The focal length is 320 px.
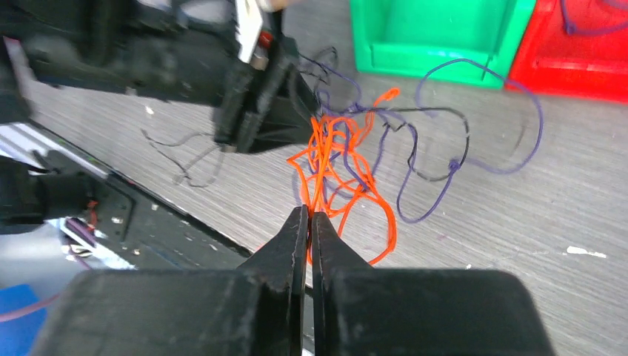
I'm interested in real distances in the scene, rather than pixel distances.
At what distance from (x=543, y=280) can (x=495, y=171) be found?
0.100 metres

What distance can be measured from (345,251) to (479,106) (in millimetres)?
246

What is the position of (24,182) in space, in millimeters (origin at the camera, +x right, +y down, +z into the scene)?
(-347, 3, 377)

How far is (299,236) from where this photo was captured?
0.105 m

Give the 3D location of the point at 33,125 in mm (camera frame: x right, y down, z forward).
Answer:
(-468, -89, 526)

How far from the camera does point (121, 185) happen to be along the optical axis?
1.471 feet

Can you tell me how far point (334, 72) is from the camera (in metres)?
0.328

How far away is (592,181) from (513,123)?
0.244ft

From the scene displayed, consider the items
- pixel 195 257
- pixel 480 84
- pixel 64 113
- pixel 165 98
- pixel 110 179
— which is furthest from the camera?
pixel 64 113

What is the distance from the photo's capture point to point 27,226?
0.383 meters

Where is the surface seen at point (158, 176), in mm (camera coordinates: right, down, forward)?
(-211, -3, 427)

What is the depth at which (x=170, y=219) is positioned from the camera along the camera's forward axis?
0.422 meters

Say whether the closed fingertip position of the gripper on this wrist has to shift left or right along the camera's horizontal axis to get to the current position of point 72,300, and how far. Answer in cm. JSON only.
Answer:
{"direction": "left", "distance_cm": 2.2}

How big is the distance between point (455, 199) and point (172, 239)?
1.147ft

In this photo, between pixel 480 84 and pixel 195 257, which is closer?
pixel 480 84

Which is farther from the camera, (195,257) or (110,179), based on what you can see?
(110,179)

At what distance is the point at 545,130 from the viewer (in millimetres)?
264

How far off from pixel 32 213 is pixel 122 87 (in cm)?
30.3

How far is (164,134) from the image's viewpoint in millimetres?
419

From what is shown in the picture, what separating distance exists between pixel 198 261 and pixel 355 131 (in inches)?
10.19

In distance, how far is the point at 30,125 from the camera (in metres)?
0.528

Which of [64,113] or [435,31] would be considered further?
[64,113]

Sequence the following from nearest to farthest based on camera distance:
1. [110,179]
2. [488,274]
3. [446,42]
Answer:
1. [488,274]
2. [446,42]
3. [110,179]

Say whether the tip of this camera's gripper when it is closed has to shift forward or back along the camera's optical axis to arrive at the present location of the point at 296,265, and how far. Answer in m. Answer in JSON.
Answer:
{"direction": "back", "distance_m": 0.067}

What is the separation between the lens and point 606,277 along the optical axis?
0.833ft

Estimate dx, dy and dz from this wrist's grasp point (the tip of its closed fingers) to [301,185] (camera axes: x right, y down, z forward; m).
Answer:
(-0.013, -0.010, 0.200)

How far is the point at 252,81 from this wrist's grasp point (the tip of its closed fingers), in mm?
106
